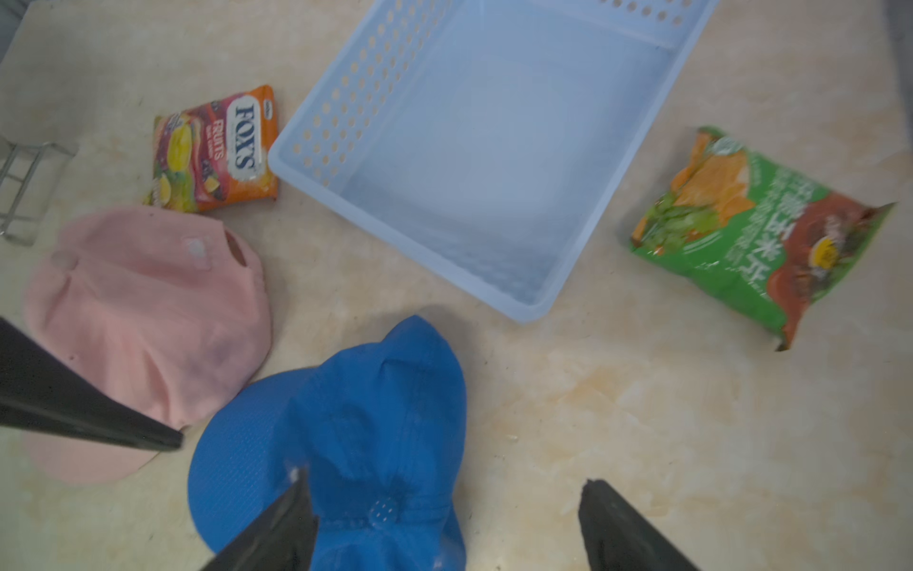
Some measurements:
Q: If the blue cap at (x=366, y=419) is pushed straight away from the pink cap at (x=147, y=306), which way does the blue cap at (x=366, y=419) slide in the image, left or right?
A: Right.
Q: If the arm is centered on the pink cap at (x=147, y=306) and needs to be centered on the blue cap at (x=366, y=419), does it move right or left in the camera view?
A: Right.
